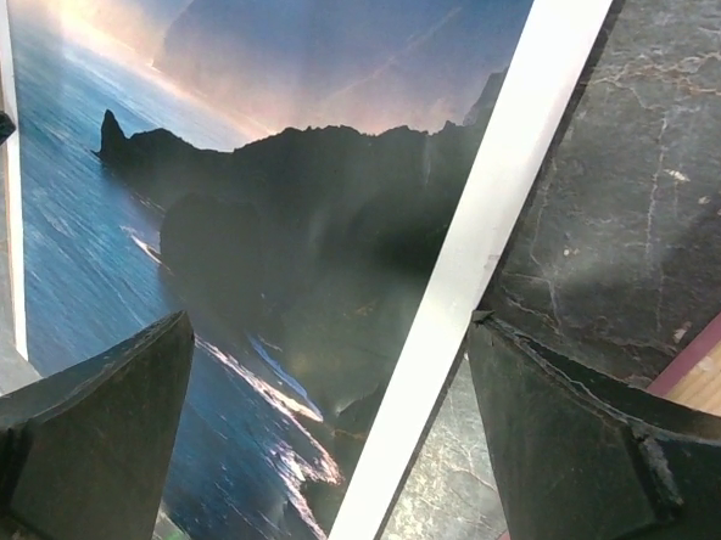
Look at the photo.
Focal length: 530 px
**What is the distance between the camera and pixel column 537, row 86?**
12.5 centimetres

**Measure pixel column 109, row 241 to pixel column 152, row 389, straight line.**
17.8 centimetres

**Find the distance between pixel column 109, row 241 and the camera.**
26.5 centimetres

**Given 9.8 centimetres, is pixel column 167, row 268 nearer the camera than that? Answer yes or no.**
no

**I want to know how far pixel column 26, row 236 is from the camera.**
32.6 centimetres

